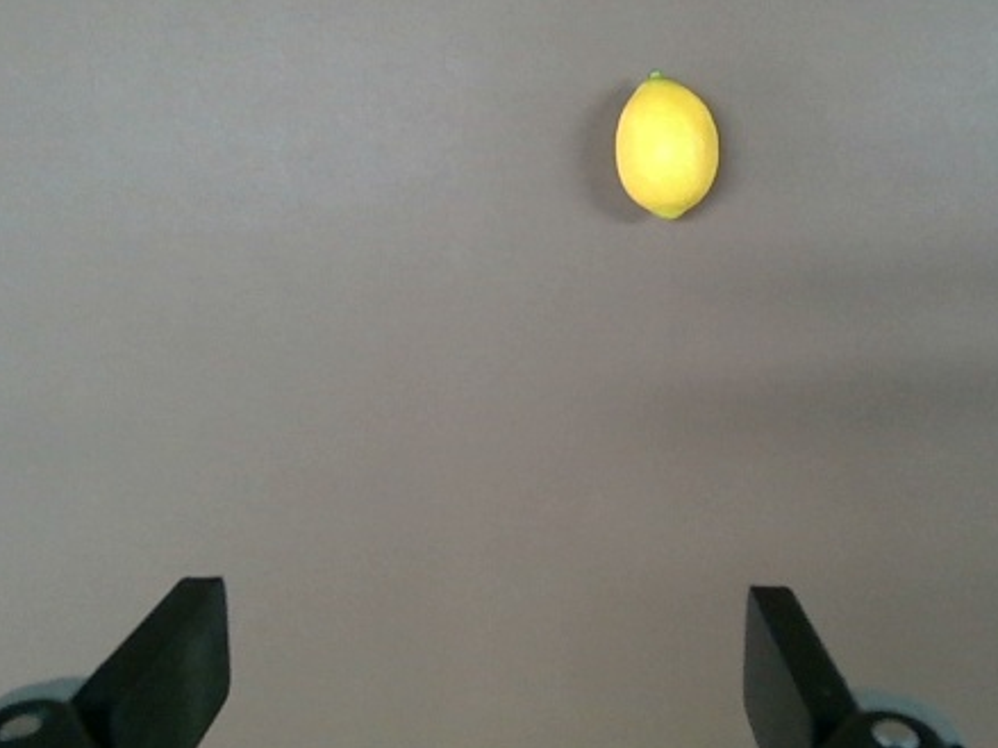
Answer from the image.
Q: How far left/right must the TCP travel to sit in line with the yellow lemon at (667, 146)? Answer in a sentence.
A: Taken left-right from the claw, the yellow lemon at (667, 146) is located 8.7 centimeters to the right.
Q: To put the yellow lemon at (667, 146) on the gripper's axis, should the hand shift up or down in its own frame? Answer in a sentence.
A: For pointing at the yellow lemon at (667, 146), the required vertical shift in gripper coordinates is up.
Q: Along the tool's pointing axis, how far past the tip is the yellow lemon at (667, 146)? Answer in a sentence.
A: In the gripper's forward direction, the gap from the tips to the yellow lemon at (667, 146) measures 40.0 centimeters.
